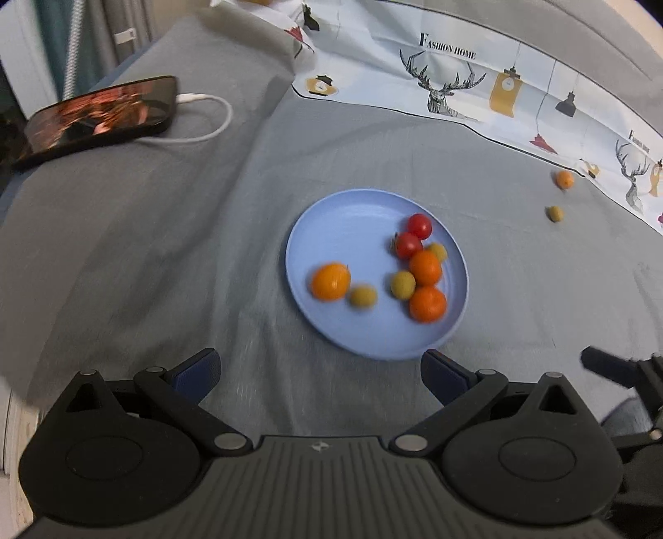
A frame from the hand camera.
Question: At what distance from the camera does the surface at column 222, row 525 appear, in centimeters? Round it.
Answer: About 4 cm.

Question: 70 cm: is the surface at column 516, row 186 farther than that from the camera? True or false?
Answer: False.

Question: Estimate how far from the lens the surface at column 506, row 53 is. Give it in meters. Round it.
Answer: About 0.40 m.

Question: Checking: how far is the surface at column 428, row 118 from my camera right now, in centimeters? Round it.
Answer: About 46 cm.

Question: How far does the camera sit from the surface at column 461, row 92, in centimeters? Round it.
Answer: About 51 cm.

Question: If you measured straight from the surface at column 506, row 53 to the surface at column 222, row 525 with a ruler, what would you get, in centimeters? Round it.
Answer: About 71 cm.

